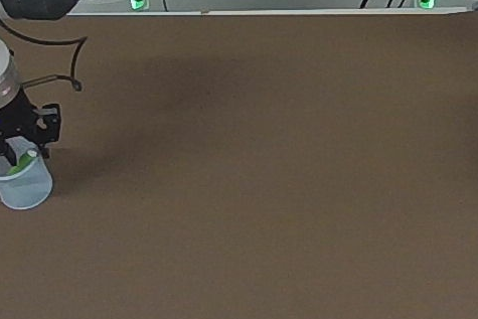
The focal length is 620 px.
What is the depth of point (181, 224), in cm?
97.2
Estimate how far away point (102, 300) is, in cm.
89.8
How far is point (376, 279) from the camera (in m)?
0.93
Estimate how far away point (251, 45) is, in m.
1.20
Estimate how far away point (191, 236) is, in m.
0.96
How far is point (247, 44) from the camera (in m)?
1.20
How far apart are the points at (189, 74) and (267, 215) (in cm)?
32.8
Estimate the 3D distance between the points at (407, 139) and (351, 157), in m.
0.11
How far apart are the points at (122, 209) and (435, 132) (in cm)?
54.7
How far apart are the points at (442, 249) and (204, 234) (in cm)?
36.9
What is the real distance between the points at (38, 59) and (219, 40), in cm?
34.3
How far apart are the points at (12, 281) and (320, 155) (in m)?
0.52
